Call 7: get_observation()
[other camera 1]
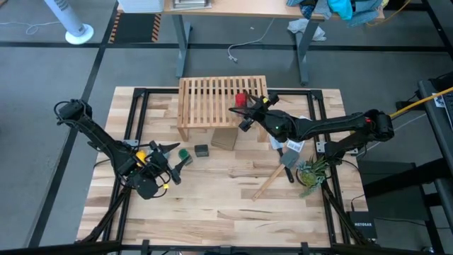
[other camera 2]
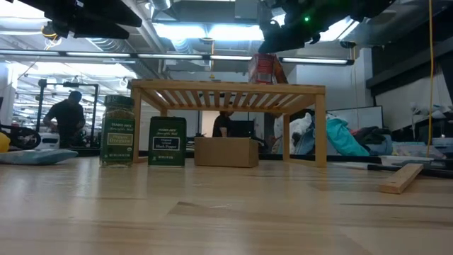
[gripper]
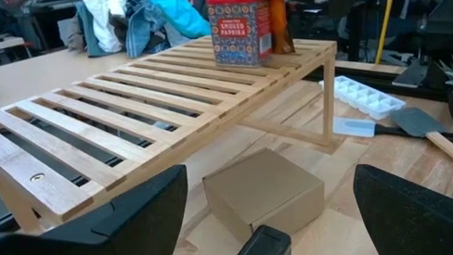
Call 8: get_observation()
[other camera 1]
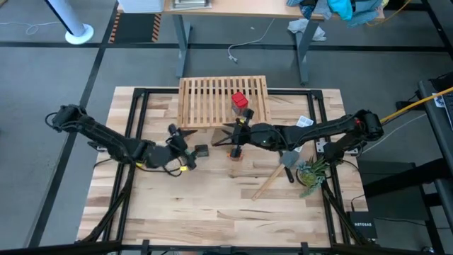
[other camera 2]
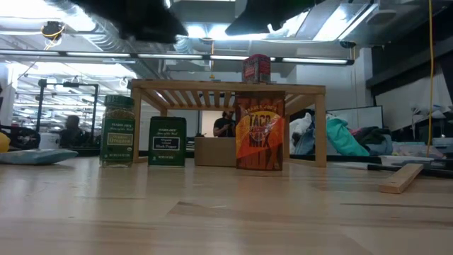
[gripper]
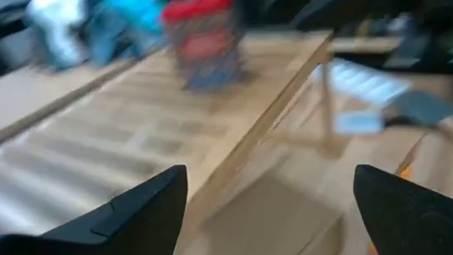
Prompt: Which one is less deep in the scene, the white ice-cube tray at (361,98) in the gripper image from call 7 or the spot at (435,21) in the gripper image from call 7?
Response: spot at (435,21) in the gripper image from call 7

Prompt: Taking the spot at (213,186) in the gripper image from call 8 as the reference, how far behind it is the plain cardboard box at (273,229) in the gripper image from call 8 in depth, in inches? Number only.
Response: 3.4

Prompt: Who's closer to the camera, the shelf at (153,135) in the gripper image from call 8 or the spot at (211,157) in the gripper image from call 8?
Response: spot at (211,157) in the gripper image from call 8

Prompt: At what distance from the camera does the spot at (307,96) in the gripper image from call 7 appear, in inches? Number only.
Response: 27.8

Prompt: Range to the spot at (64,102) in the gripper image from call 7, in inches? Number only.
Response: 13.7

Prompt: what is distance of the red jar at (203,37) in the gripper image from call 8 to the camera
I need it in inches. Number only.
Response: 10.9

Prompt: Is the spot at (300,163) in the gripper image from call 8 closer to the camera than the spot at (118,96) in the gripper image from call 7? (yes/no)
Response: No.

